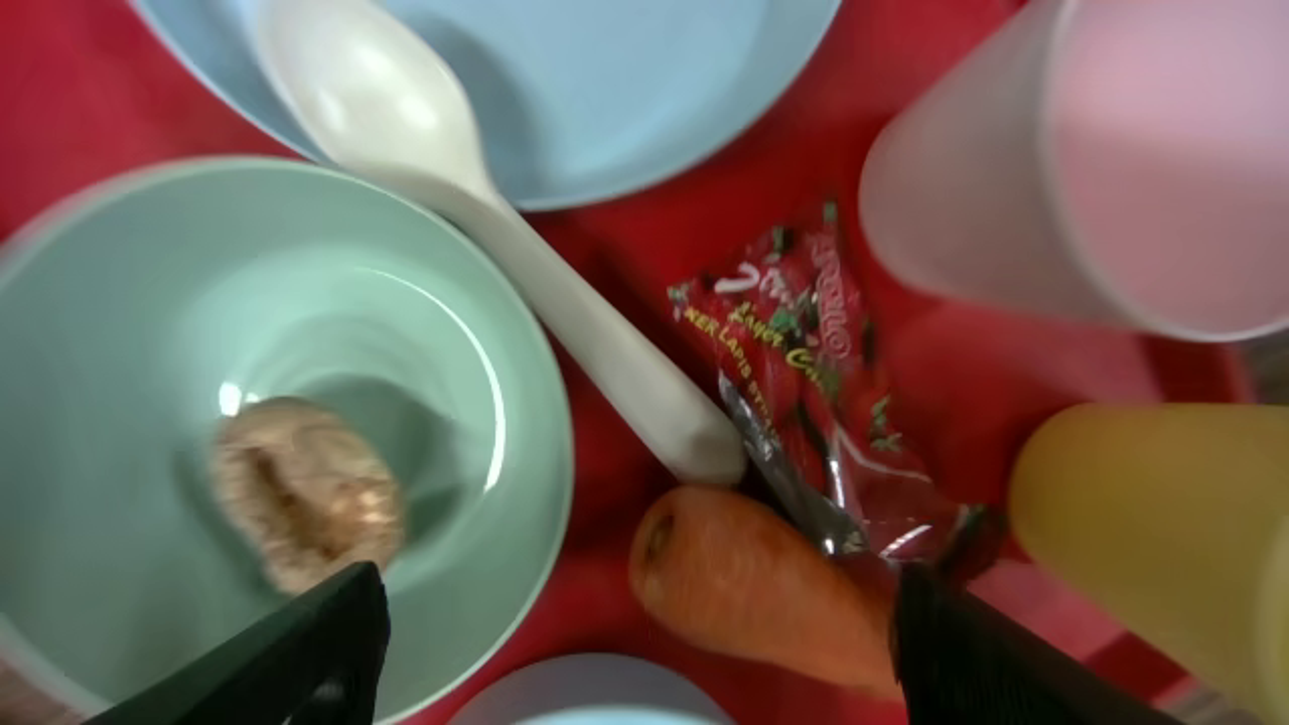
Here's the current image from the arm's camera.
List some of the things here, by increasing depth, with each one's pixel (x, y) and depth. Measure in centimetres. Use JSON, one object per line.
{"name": "pink cup", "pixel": [1110, 162], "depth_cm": 11.2}
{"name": "white plastic spoon", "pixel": [361, 85], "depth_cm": 13.9}
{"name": "yellow cup", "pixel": [1171, 518], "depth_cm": 14.1}
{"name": "green bowl", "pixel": [152, 307], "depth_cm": 14.7}
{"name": "walnut", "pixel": [311, 494], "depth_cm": 15.1}
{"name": "orange carrot", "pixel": [720, 570], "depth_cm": 15.5}
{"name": "red snack wrapper", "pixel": [786, 323], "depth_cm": 16.5}
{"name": "blue plate", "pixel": [575, 101], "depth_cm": 17.6}

